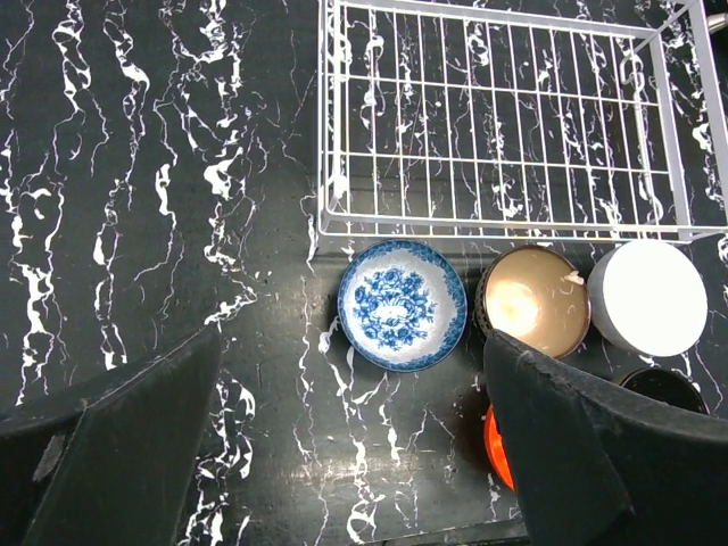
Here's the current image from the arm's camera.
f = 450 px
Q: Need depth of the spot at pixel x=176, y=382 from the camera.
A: Approx. 4 in.
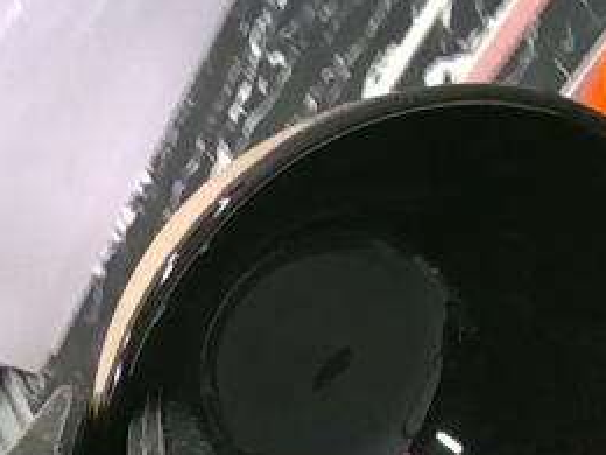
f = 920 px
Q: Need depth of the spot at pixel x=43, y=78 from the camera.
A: Approx. 28 in.
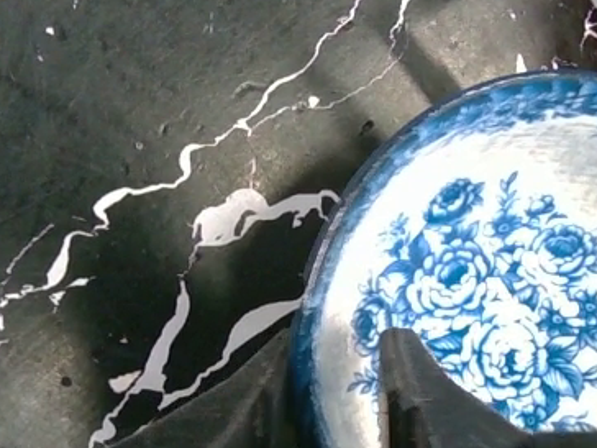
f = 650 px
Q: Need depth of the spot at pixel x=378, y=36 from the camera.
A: Approx. 7 in.
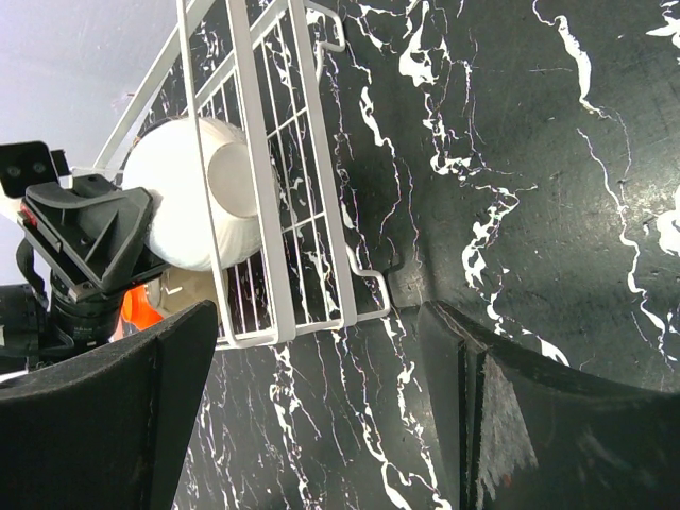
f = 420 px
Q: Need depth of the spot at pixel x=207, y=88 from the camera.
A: Approx. 17 in.
